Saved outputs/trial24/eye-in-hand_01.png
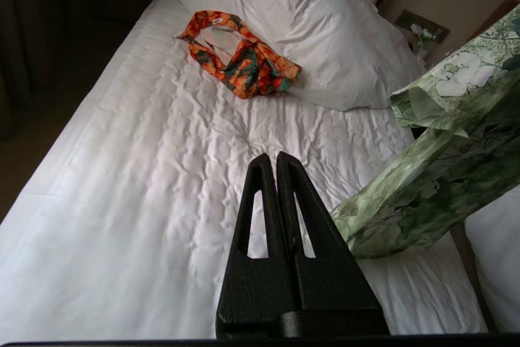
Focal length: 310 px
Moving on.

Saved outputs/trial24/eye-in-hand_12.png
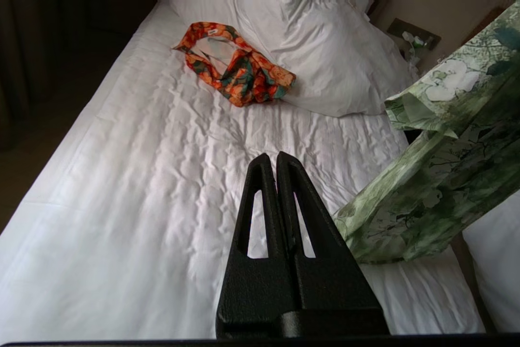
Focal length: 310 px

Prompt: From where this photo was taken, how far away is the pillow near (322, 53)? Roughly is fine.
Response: approximately 1.10m

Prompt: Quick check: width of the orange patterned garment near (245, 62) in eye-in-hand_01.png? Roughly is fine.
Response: approximately 0.20m

